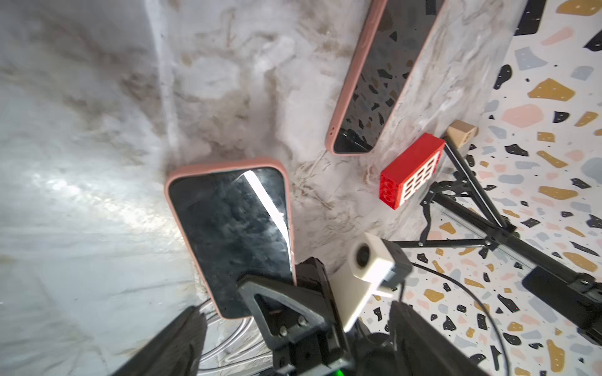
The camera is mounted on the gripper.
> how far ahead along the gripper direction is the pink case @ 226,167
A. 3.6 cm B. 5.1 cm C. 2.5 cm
B. 5.1 cm
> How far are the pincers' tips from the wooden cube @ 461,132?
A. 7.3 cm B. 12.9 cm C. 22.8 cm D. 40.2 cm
D. 40.2 cm
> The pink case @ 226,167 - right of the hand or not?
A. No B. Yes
A. No
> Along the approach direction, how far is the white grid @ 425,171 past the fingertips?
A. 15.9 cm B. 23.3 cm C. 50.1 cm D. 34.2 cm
B. 23.3 cm
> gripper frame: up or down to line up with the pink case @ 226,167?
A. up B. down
A. up
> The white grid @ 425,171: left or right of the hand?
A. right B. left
A. right
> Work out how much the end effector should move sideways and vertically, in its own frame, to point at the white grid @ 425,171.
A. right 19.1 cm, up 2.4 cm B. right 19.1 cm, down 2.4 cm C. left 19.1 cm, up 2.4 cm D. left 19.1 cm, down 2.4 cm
B. right 19.1 cm, down 2.4 cm
